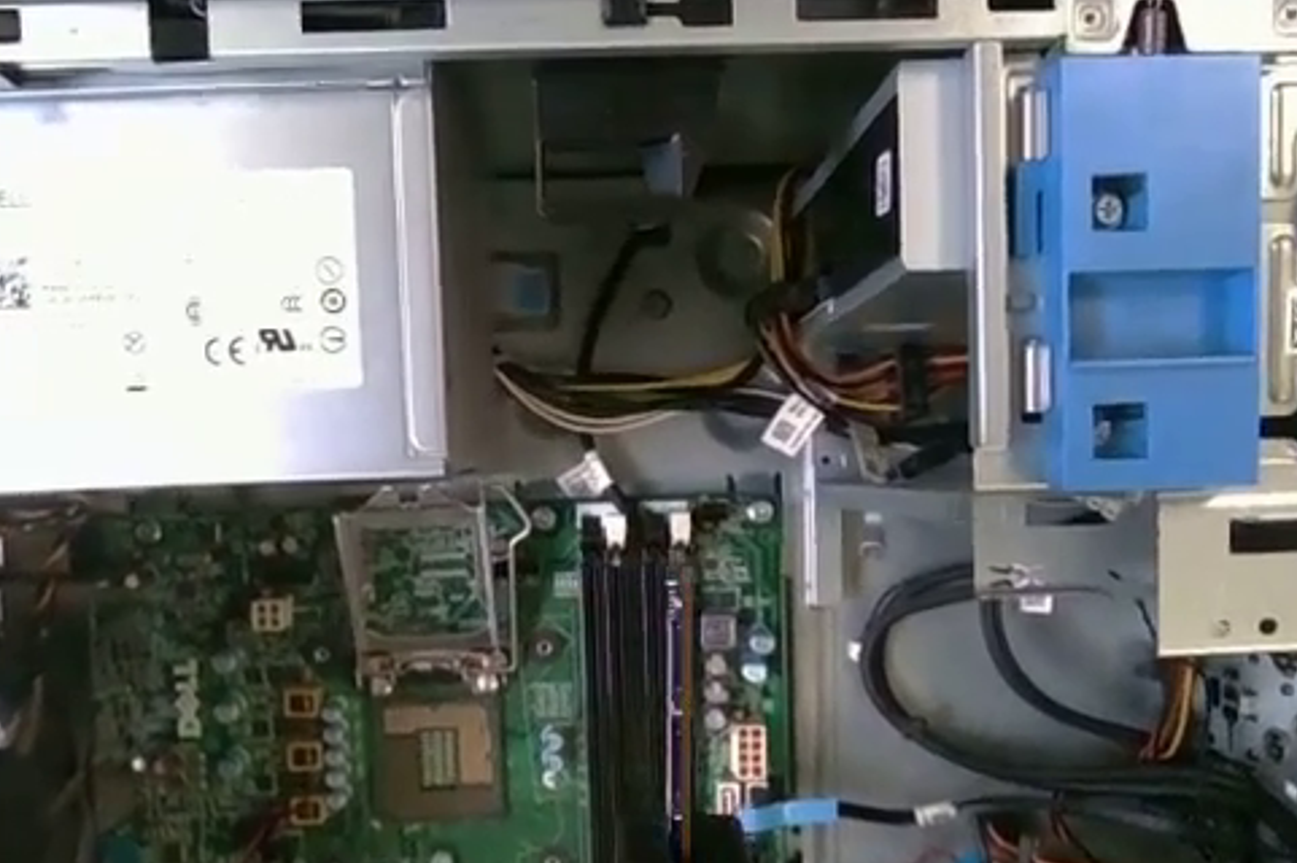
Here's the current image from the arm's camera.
Suppose the silver power supply at (95, 289) and the processor socket at (440, 756) swapped spots. In the image, which side of the silver power supply at (95, 289) would the processor socket at (440, 756) then be on: left or right?
A. right
B. left
B.
Which way should the camera pan to push the silver power supply at (95, 289) further from the centre of the view, left or right?
A. left
B. right
B.
If the gripper were directly over the blue bracket at (1133, 262) but should be over the processor socket at (440, 756), which way should it shift to correct the error, left or right?
A. left
B. right
A.
If the camera's view of one object were obstructed by the other after lining them up, which would be doing the obstructing, the processor socket at (440, 756) or the blue bracket at (1133, 262)?
A. the blue bracket
B. the processor socket
A.
